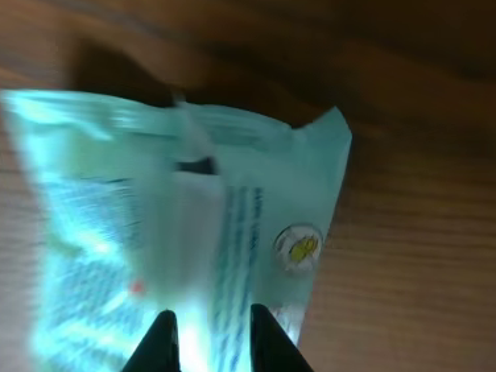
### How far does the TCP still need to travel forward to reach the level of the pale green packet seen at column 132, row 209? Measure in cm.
3.1 centimeters or so.

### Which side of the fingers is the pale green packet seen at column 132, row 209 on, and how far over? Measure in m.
Should be 0.019 meters left.

